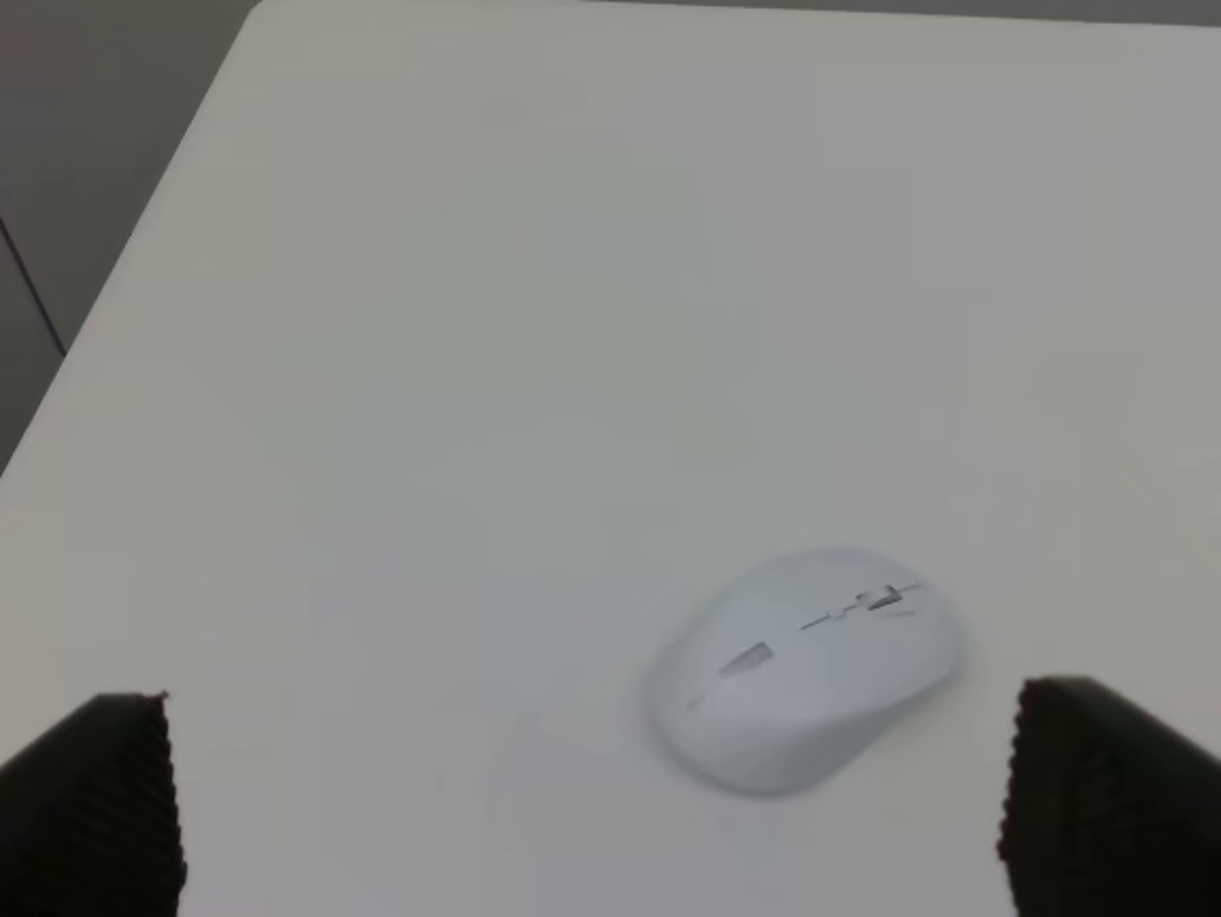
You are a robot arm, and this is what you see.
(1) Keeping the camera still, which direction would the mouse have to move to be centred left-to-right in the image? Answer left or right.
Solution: left
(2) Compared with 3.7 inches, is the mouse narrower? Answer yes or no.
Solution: yes
